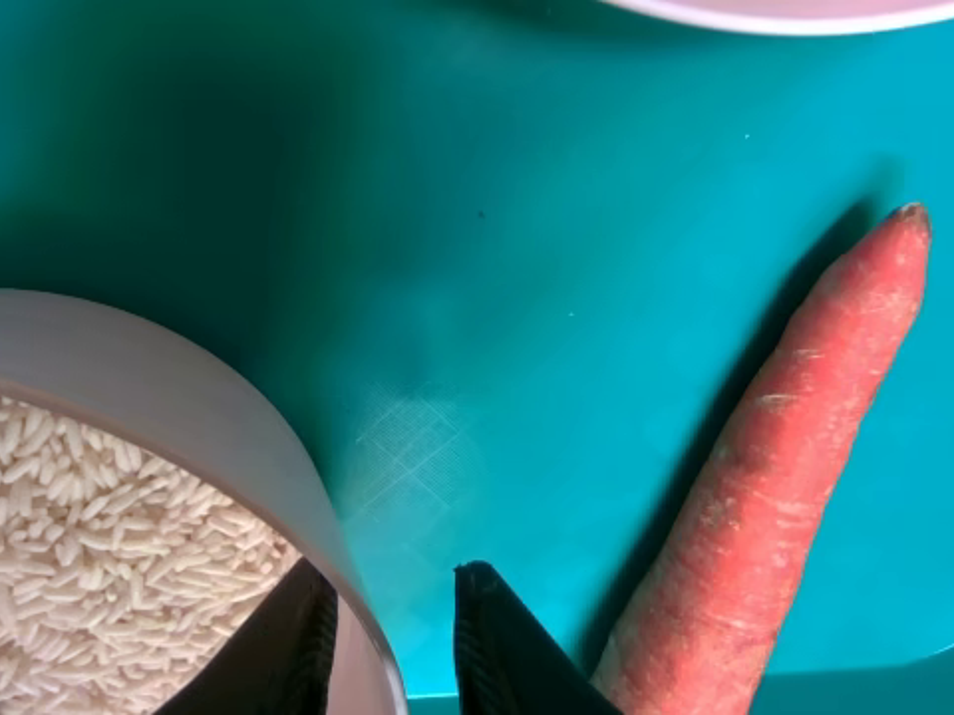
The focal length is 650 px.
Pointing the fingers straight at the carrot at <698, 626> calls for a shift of 5.8 centimeters right and 2.7 centimeters down.
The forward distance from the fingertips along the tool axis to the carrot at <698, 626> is 1.6 centimeters.
